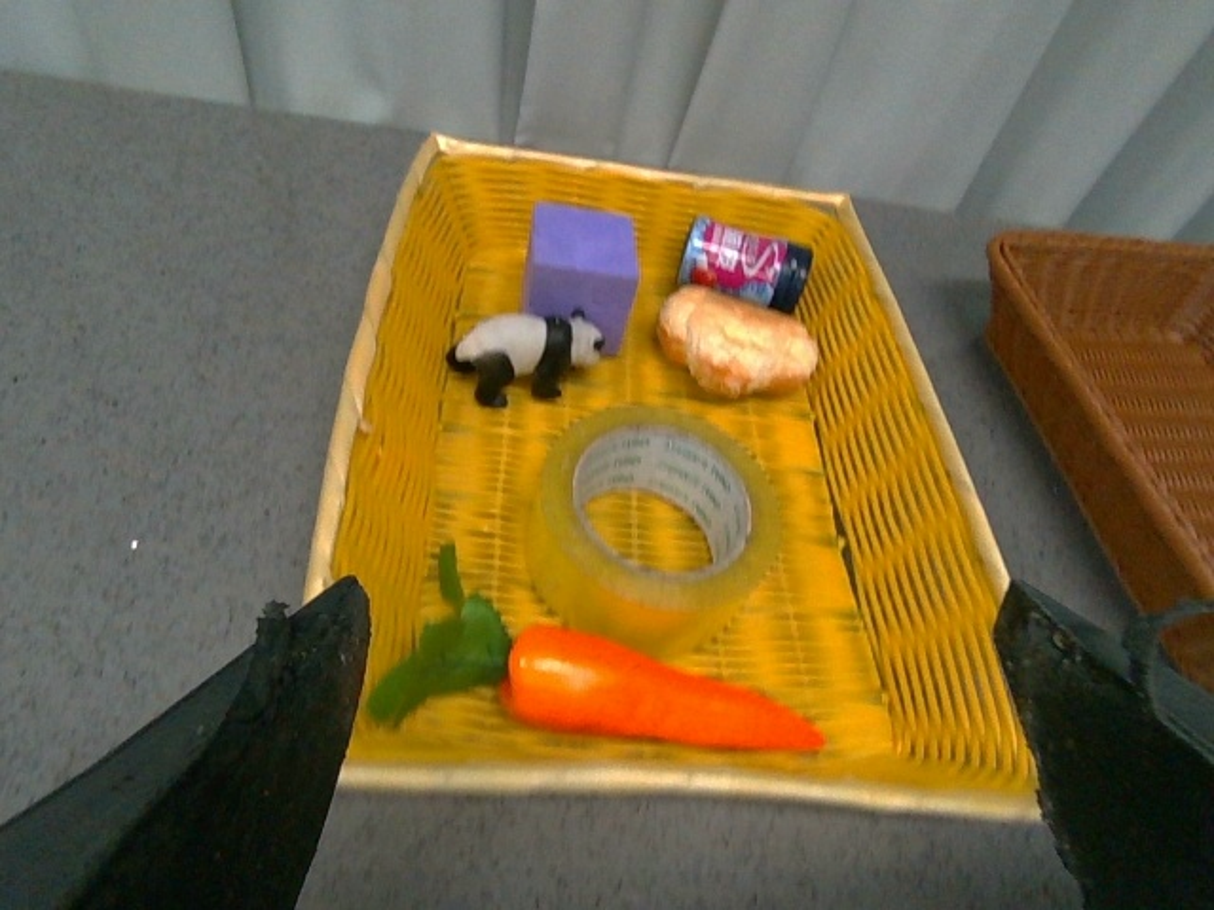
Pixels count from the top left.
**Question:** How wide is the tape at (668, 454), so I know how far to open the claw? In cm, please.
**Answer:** About 10.4 cm across.

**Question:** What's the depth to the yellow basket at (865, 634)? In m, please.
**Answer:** Maybe 0.374 m.

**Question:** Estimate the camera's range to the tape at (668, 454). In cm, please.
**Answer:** Maybe 37.2 cm.

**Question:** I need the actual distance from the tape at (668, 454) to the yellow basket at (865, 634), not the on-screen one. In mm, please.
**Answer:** Estimated: 133 mm.

